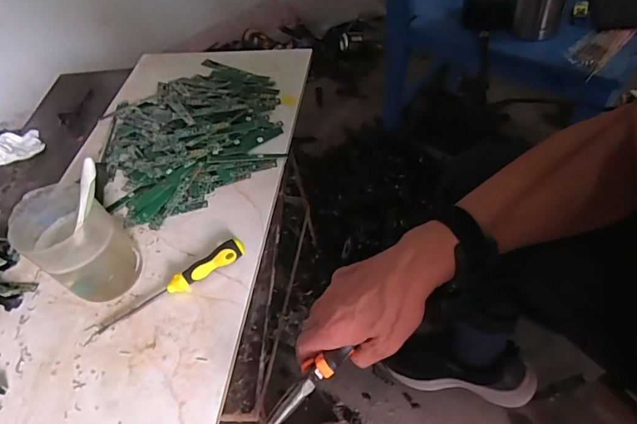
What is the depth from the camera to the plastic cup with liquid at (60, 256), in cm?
42.9
